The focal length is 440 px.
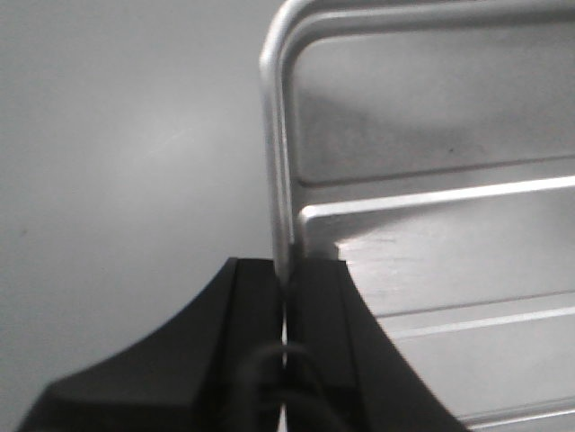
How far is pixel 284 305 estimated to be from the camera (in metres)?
0.108

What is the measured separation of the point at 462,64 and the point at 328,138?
4.5cm

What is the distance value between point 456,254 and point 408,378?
0.088 m

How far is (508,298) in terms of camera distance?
0.518 ft

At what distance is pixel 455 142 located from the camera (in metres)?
0.139

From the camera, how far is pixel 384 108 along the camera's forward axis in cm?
13.4

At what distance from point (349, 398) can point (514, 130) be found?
0.108m

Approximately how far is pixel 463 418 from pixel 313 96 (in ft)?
0.485

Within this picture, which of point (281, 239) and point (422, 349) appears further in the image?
point (422, 349)

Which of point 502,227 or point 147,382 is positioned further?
point 502,227

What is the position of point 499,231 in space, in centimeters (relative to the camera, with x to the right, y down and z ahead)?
(7.4, 1.2, 14.9)

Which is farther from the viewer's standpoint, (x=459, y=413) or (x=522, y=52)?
(x=459, y=413)

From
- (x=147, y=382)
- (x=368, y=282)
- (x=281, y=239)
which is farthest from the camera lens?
(x=368, y=282)

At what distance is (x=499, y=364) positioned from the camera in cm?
17.2

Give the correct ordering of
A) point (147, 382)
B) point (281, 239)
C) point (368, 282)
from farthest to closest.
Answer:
point (368, 282)
point (281, 239)
point (147, 382)

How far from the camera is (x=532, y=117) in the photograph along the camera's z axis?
0.459ft

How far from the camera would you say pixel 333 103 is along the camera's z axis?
0.429 ft

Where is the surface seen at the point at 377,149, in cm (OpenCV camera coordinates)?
(3.1, -1.4, 13.7)

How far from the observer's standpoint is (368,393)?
6.7 cm

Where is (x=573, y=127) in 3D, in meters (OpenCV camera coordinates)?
(0.094, -0.022, 0.142)

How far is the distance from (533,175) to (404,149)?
4.5cm

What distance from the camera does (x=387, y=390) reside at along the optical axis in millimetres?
68

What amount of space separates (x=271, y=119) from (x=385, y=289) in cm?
7.7
